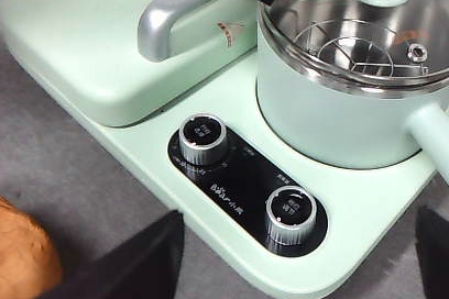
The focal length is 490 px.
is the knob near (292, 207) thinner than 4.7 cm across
Yes
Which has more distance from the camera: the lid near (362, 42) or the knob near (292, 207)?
The lid
